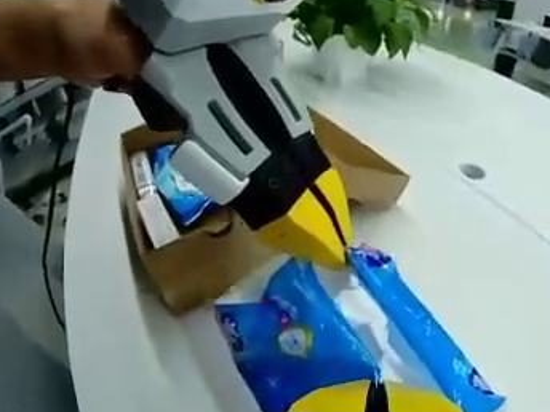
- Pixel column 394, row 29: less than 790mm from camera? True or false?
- true
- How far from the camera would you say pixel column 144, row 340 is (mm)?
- approx. 306mm
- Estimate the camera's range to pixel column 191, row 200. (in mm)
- approx. 424mm
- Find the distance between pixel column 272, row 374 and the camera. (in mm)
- approx. 134mm
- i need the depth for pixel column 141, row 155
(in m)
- approx. 0.487m
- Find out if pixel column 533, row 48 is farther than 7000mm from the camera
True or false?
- false
